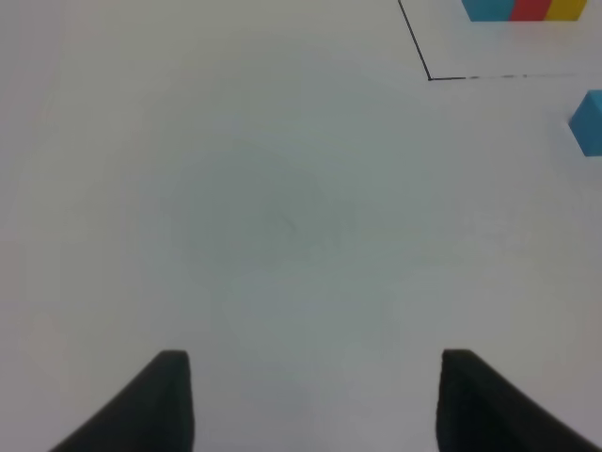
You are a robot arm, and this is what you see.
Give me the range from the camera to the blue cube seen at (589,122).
49.7 cm
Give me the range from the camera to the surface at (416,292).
41.0 cm
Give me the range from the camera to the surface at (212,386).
35.8 cm
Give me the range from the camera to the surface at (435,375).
37.4 cm
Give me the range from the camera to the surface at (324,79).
53.8 cm
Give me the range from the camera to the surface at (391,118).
51.4 cm
